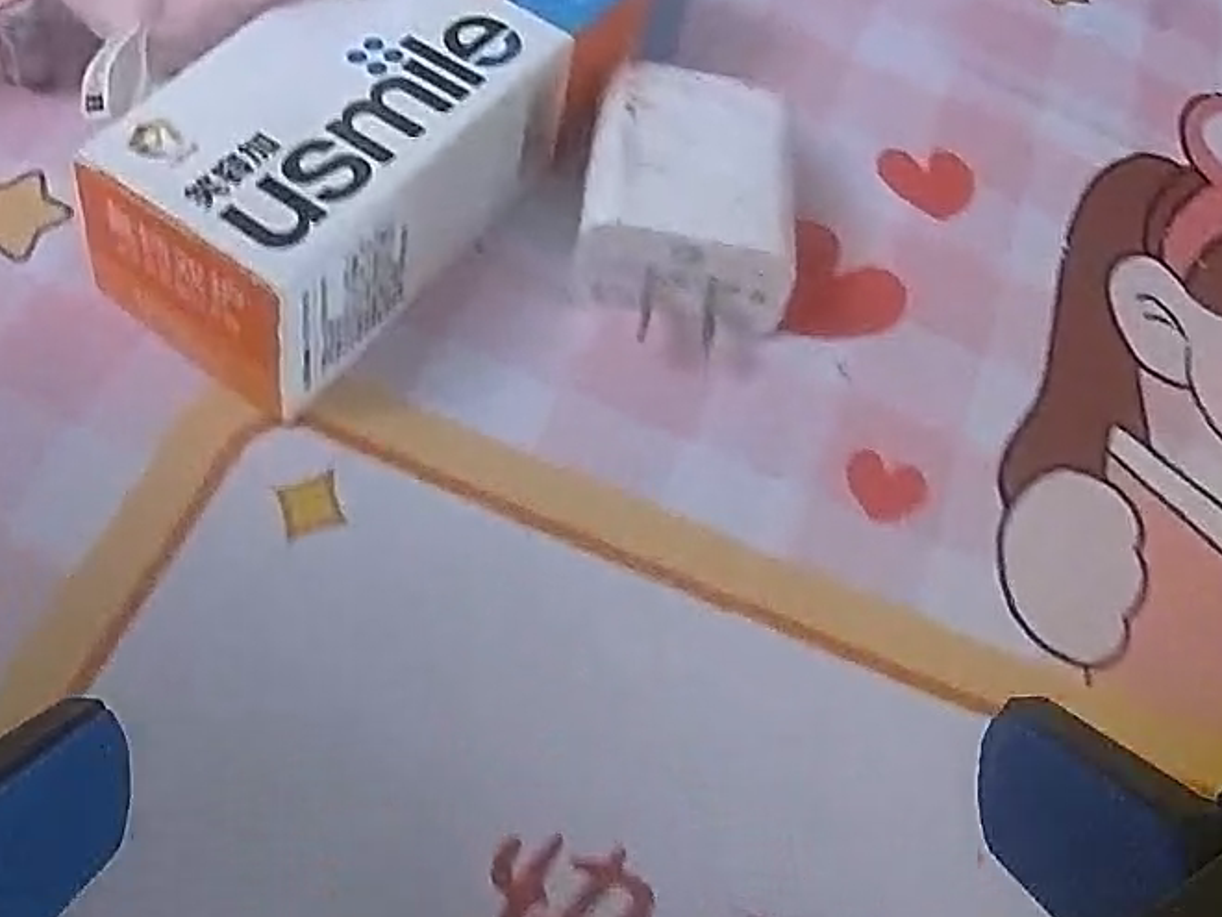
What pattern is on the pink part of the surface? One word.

Checkered

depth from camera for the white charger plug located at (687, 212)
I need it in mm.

~272 mm

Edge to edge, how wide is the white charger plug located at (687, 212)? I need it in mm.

~43 mm

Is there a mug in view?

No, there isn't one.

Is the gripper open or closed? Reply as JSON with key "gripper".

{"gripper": "open"}

